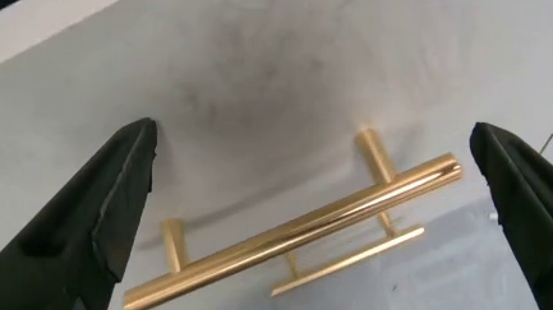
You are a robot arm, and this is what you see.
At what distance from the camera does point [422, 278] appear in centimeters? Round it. 56
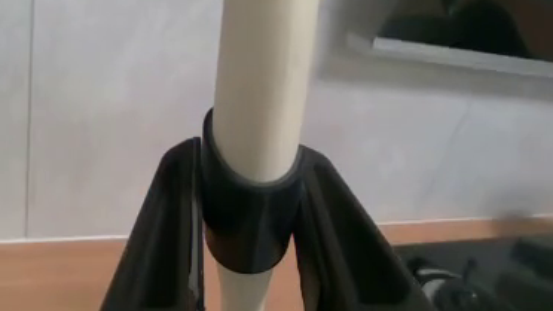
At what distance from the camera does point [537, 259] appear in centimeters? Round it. 98
